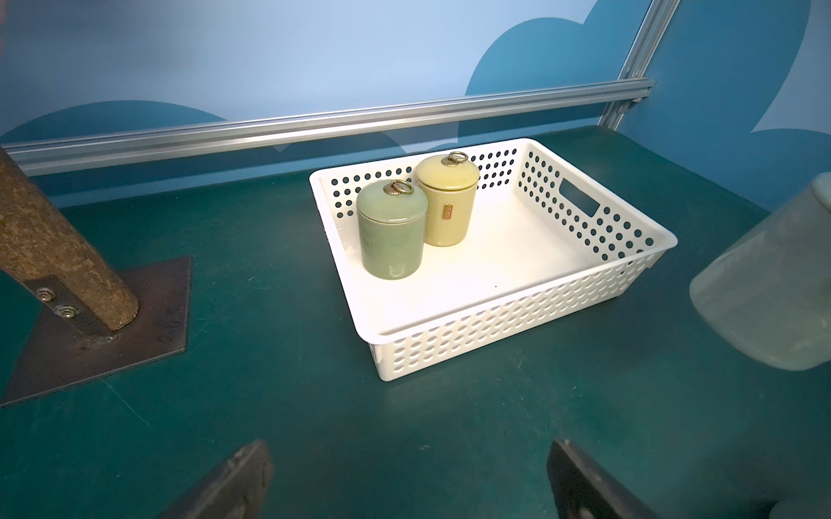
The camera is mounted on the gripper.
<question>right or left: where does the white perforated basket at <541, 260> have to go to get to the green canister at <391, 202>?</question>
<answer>left</answer>
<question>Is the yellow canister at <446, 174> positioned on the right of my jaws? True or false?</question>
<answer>true</answer>
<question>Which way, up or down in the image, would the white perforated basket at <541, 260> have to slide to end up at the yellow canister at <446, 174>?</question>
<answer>up</answer>
